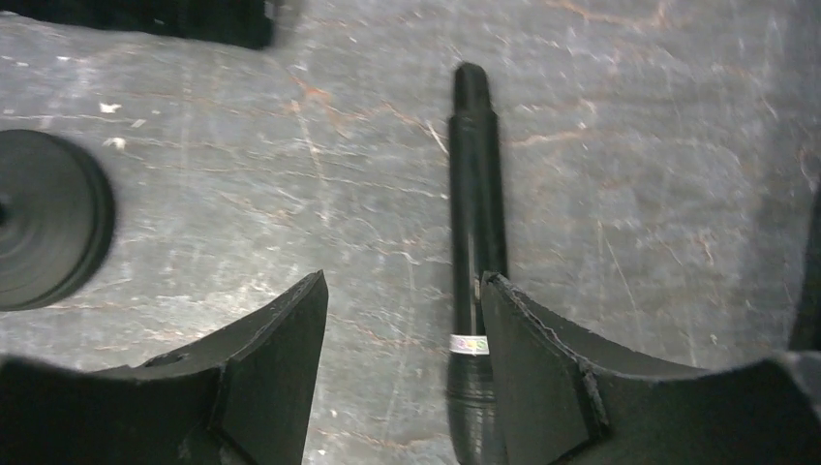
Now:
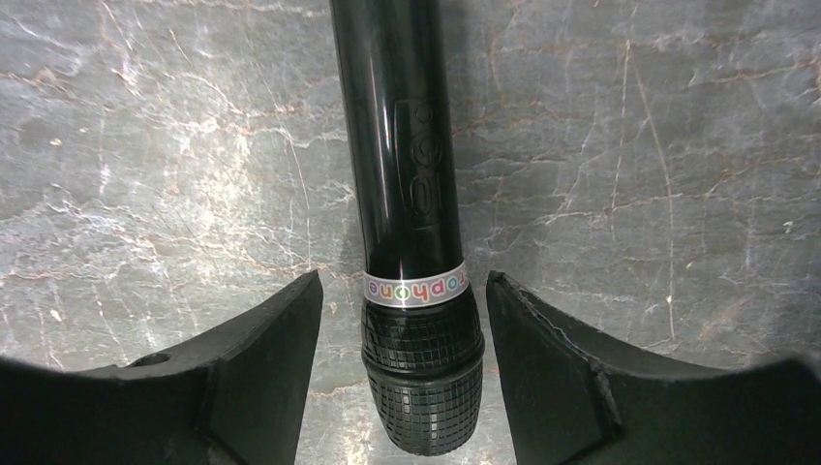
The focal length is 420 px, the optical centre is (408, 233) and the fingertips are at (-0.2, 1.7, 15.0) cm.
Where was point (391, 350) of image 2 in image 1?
[468, 381]
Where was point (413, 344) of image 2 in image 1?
[484, 377]
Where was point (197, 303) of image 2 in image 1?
[327, 361]
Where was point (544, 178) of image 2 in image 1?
[557, 294]
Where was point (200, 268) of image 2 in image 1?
[335, 336]
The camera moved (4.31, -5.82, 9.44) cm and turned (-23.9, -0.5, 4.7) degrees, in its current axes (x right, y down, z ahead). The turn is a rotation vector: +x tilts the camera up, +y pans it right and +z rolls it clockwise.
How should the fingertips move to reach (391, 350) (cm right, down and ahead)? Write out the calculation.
Same point in image 1: (468, 381)
Lens distortion: small
Corrected for the turn = (468, 381) rotated by (23.9, 0.5, -4.7) degrees = (473, 195)
Disparity in y = 195 - 350 = -155 px
Pixels from centre = 195 - 233 = -38 px
Depth = (focal length * move down - pixels from centre * move ahead) / disparity = (420 * (-5.82) - (-38) * 9.44) / (-155) = (-2444.4 - (-358.72)) / (-155) = -2085.68 / (-155) = 13.5 cm
Right of the camera = (x - centre x) * depth / focal length = (391 - 408) * 13.5 / 420 = -0.5 cm
Down from the camera = (y - centre y) * depth / focal length = (350 - 233) * 13.5 / 420 = 3.8 cm
From the fingertips = (right, down, depth) - fingertips = (-0.5, 3.8, 13.5) - (-0.2, 1.7, 15.0) = (-0.3, 2.1, -1.5) cm
Between the fingers? maybe
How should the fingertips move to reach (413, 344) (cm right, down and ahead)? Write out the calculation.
Same point in image 1: (484, 377)
Lens distortion: small
Corrected for the turn = (484, 377) rotated by (23.9, 0.5, -4.7) degrees = (488, 190)
Disparity in y = 190 - 344 = -154 px
Pixels from centre = 190 - 233 = -43 px
Depth = (focal length * move down - pixels from centre * move ahead) / disparity = (420 * (-5.82) - (-43) * 9.44) / (-154) = (-2444.4 - (-405.92)) / (-154) = -2038.48 / (-154) = 13.2 cm
Right of the camera = (x - centre x) * depth / focal length = (413 - 408) * 13.2 / 420 = 0.2 cm
Down from the camera = (y - centre y) * depth / focal length = (344 - 233) * 13.2 / 420 = 3.5 cm
From the fingertips = (right, down, depth) - fingertips = (0.2, 3.5, 13.2) - (-0.2, 1.7, 15.0) = (0.4, 1.8, -1.8) cm
Between the fingers? maybe
